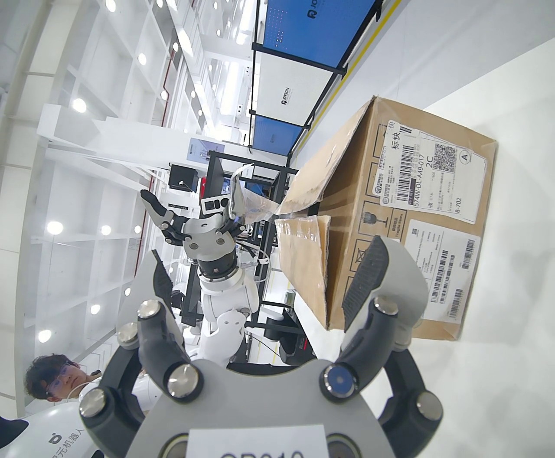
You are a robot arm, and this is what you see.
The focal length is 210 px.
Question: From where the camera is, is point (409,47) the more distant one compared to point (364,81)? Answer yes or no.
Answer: no

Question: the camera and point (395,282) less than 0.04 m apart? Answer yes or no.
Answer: no

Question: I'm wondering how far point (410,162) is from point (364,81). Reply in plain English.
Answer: 2.28 m or so.

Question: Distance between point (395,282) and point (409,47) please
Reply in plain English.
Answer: Roughly 1.96 m in a straight line.

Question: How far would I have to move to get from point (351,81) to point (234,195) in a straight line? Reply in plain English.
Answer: 2.65 m

